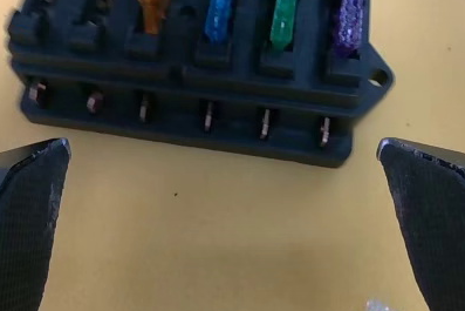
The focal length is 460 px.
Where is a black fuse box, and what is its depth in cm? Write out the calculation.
Position in the image: (95, 74)
Endpoints: (10, 35), (393, 76)
Apparent size = √((393 - 10)² + (76 - 35)²) = 385 px
Real size ≈ 10.3 cm
Depth = focal length · real size / apparent size = 460 · 10.3 / 385 = 12.3 cm
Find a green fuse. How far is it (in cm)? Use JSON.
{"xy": [282, 24], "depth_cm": 11.5}
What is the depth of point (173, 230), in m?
0.124
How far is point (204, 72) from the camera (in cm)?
11.7
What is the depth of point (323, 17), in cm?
12.3
